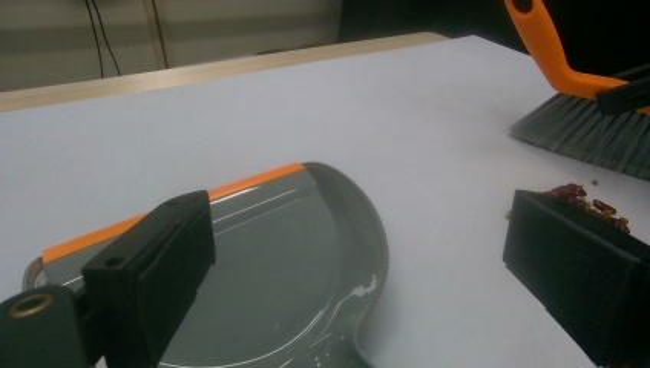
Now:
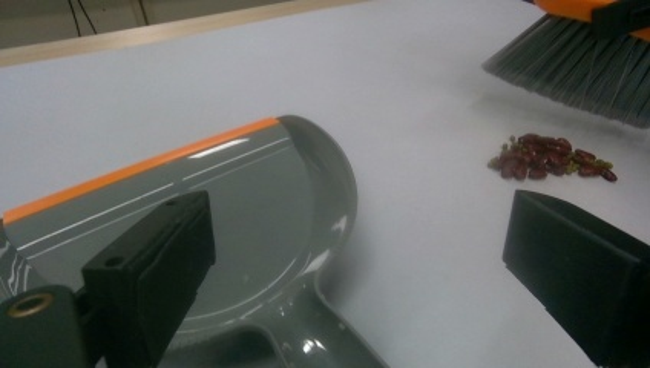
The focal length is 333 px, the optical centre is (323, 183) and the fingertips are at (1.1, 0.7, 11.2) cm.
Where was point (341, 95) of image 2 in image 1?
[363, 143]
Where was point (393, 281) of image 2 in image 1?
[423, 334]
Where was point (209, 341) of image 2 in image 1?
out of view
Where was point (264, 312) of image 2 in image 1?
[299, 363]
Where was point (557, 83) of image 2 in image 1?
[575, 145]
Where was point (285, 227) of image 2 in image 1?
[313, 275]
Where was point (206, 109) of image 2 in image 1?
[231, 153]
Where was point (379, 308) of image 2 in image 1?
[411, 362]
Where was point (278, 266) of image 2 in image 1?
[308, 314]
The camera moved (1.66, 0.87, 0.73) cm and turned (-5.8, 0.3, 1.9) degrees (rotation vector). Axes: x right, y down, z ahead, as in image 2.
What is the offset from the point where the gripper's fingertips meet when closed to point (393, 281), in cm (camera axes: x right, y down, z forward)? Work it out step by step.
In image 1: (423, 334)
Lens distortion: small
With the camera's turn undone = (423, 334) rotated by (5.8, -0.3, -1.9) degrees = (421, 292)
Parallax in x = 421 - 393 = 28 px
Pixels from centre = 421 - 323 = 98 px
Depth = (focal length * move right - pixels from centre * move ahead) / parallax = (333 * 1.66 - 98 * 0.73) / 28 = (552.78 - 71.54) / 28 = 481.24 / 28 = 17.2 cm
Right of the camera = (x - centre x) * depth / focal length = (393 - 323) * 17.2 / 333 = 3.6 cm
Down from the camera = (y - centre y) * depth / focal length = (281 - 183) * 17.2 / 333 = 5.1 cm
From the fingertips = (right, down, depth) - fingertips = (3.6, 5.1, 17.2) - (1.1, 0.7, 11.2) = (2.5, 4.4, 6.0) cm
If I closed now, would that point be between the fingertips? no
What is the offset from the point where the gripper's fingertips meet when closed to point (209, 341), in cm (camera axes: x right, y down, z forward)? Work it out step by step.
In image 1: out of view, so can't triangulate
Depth by eye ~ 14.7 cm
Right of the camera = (x - centre x) * depth / focal length = (209 - 323) * 14.7 / 333 = -5.0 cm
Down from the camera = (y - centre y) * depth / focal length = (341 - 183) * 14.7 / 333 = 7.0 cm
From the fingertips = (right, down, depth) - fingertips = (-5.0, 7.0, 14.7) - (1.1, 0.7, 11.2) = (-6.1, 6.3, 3.5) cm
If I closed now, would that point be between the fingertips? no
